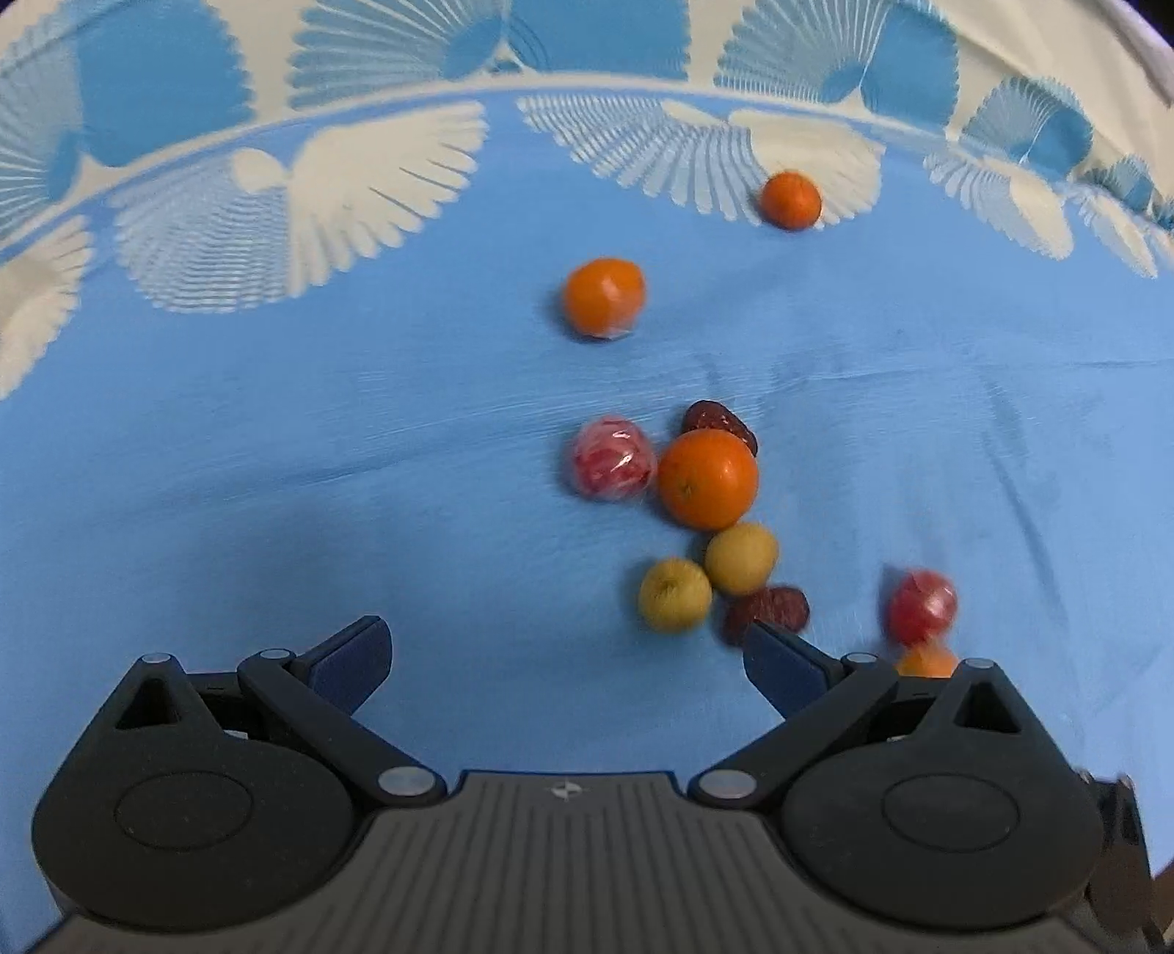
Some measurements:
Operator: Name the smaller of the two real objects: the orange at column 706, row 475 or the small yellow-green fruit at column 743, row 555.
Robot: The small yellow-green fruit
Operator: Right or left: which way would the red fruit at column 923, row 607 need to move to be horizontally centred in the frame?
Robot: Left
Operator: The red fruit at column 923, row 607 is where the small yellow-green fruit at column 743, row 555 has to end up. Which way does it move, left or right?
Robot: Right
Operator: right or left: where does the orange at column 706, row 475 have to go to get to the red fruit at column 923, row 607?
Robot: Right
